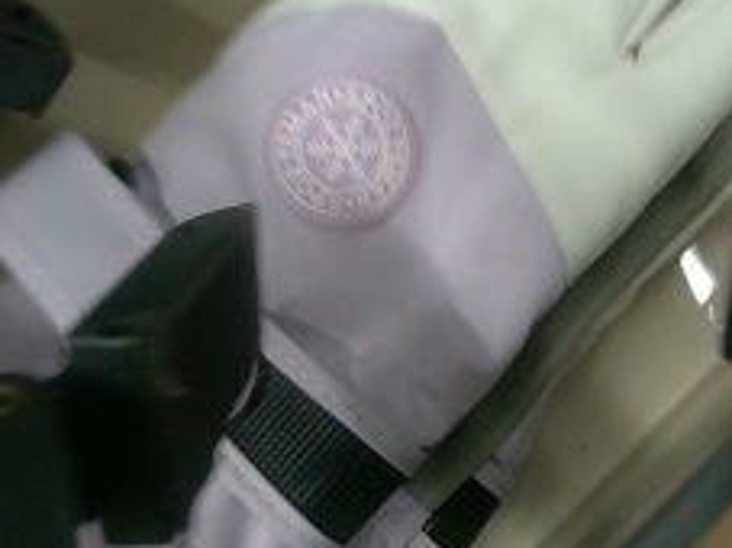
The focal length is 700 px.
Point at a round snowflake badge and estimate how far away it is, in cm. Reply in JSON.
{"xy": [343, 137], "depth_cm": 13.6}
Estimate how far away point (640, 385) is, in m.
0.180
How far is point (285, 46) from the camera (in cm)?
14.4
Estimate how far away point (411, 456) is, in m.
0.124
